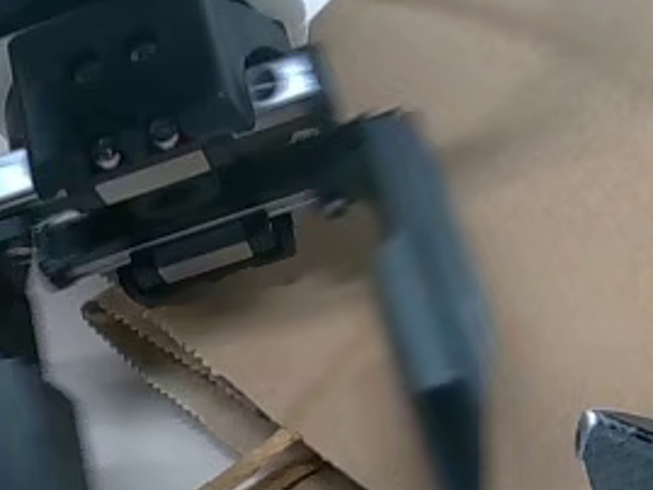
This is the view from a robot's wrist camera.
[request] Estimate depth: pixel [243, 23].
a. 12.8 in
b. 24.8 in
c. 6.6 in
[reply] c
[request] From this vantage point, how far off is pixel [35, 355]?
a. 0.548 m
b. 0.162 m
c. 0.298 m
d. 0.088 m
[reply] b
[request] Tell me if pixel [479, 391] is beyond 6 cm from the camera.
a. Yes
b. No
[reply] a
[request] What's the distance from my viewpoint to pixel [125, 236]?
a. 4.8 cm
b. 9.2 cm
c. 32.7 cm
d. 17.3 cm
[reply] d
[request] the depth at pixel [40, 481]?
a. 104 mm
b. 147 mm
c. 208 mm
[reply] b
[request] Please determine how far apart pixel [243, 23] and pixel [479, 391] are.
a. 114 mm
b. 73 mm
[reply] b
